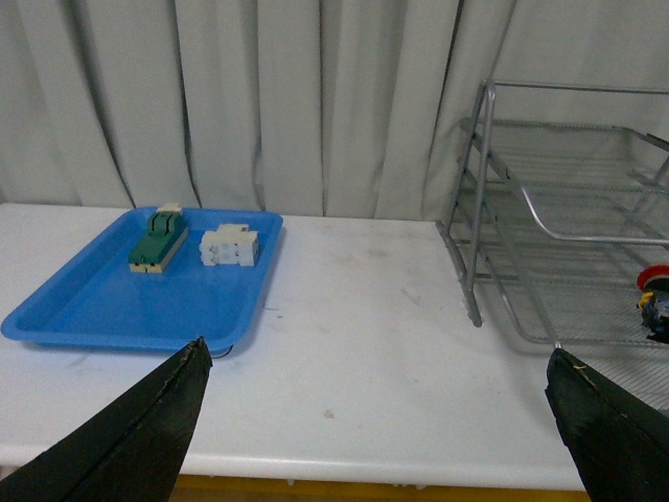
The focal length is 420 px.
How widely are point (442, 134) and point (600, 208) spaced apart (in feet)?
0.868

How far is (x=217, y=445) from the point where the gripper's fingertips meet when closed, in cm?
31.8

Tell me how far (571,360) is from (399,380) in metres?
0.358

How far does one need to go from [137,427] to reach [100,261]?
629 mm

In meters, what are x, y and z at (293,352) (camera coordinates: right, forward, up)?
(-0.046, 0.467, -0.107)

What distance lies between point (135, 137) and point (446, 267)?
535 millimetres

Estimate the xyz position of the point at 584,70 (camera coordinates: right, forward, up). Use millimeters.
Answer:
(361, 595, 268)

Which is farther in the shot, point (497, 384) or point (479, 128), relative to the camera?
point (479, 128)

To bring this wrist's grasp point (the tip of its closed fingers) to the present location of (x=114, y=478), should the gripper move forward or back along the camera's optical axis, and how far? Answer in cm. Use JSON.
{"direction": "back", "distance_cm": 3.6}

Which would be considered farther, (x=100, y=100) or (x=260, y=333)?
(x=100, y=100)

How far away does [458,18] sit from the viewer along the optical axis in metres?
0.573

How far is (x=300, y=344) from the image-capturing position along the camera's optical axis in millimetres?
480

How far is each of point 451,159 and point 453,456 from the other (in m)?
0.463

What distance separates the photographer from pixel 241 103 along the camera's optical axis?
62.5 centimetres

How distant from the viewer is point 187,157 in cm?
70.0

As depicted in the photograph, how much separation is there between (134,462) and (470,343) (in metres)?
0.461

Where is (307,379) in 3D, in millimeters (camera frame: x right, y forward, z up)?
(-27, 432, -126)

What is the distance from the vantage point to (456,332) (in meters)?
0.500

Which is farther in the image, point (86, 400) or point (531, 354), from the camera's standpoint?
point (531, 354)

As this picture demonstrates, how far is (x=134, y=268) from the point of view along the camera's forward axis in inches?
23.75

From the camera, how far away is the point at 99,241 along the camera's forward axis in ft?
2.069

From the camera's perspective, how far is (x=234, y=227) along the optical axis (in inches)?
26.63

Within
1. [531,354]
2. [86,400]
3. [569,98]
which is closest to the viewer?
[86,400]

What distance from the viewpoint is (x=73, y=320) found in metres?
0.510

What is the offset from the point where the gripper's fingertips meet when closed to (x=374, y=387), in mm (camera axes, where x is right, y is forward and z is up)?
(32, 322, -111)

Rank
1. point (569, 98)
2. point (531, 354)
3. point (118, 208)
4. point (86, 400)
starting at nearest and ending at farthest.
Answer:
1. point (86, 400)
2. point (531, 354)
3. point (569, 98)
4. point (118, 208)

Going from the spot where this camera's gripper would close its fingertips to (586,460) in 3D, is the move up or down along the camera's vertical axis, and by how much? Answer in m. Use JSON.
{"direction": "down", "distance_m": 0.020}
